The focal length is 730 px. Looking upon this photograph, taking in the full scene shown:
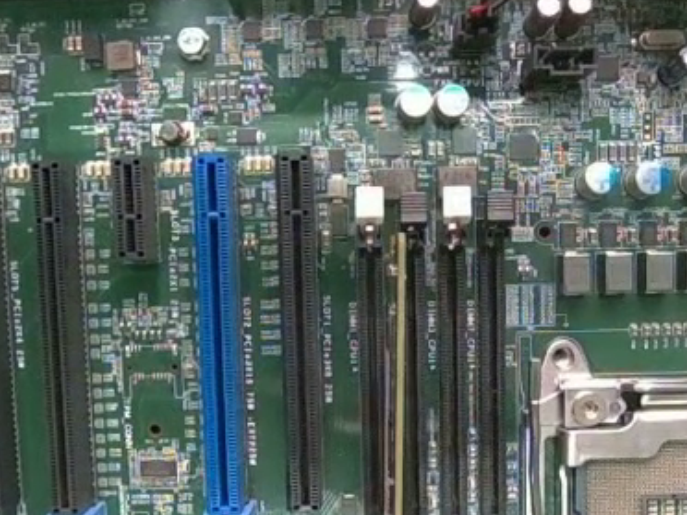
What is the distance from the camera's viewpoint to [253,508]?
0.185 m

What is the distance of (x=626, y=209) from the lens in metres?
0.186

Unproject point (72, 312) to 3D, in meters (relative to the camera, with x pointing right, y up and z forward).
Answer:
(-0.070, -0.015, 0.188)

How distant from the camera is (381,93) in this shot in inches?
7.42

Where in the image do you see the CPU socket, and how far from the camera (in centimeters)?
[671, 512], 18.3 centimeters

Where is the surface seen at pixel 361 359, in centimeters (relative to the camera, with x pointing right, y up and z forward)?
(0.5, -2.6, 18.7)

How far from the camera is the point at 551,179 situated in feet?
0.612

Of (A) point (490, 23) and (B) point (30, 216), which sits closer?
(A) point (490, 23)

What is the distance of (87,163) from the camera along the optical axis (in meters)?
0.190

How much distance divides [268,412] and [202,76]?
3.47 inches

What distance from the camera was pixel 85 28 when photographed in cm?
19.1

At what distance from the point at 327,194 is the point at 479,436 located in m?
0.073

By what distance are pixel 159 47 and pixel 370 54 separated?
5.4 centimetres

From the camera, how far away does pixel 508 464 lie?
0.185 metres

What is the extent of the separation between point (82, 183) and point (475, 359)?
11.1 centimetres

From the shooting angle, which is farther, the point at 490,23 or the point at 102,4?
the point at 102,4

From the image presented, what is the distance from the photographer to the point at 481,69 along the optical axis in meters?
0.188
